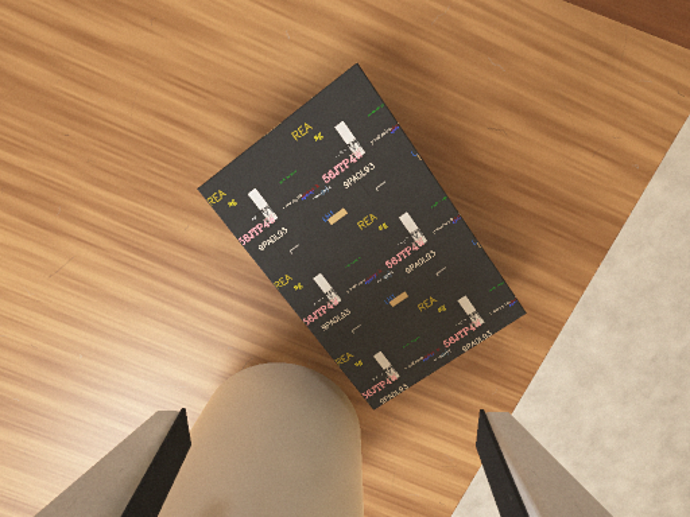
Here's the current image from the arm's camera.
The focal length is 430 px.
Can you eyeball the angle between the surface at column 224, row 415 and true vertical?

1 deg

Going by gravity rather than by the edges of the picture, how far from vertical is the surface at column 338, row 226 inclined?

90 deg

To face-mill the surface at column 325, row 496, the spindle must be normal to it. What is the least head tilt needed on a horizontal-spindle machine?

1 deg

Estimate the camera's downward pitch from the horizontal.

77 deg

